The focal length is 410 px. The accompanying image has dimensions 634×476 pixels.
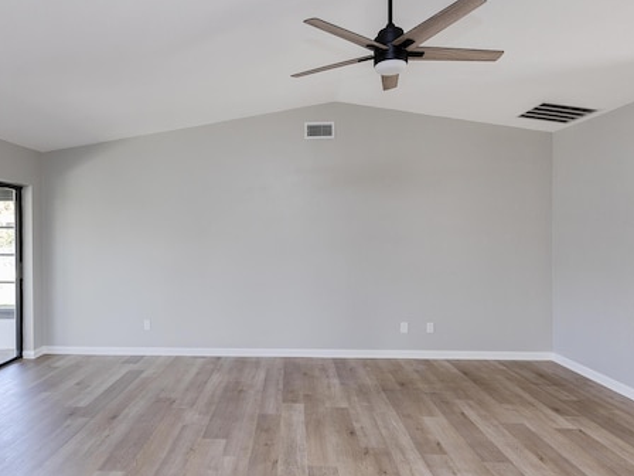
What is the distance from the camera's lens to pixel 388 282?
5027 millimetres

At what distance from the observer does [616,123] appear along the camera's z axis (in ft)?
13.9

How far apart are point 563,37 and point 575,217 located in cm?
230

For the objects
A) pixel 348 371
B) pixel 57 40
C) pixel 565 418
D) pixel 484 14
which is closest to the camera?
pixel 57 40

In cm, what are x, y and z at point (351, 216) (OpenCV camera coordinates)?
(39, -26, 501)

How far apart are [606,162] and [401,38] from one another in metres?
3.12

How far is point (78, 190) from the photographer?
4.74m

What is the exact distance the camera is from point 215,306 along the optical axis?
489 centimetres

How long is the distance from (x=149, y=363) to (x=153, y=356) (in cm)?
26

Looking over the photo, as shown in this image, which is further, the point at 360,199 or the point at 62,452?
the point at 360,199

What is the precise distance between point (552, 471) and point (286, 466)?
1.62 metres

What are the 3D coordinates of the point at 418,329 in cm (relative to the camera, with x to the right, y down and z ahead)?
(116, 108, 505)

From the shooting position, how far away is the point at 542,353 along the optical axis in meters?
5.15

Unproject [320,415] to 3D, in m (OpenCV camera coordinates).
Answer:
(0.01, 1.43, 3.32)

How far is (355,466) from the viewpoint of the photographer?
2584 mm

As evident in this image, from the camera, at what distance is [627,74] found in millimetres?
3538

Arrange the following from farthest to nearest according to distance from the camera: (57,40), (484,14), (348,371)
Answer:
(348,371), (484,14), (57,40)

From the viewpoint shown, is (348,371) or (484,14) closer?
(484,14)

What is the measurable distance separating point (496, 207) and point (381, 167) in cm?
140

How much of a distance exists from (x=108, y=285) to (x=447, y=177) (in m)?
4.30

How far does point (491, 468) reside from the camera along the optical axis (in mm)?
2676

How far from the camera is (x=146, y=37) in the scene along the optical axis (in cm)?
267
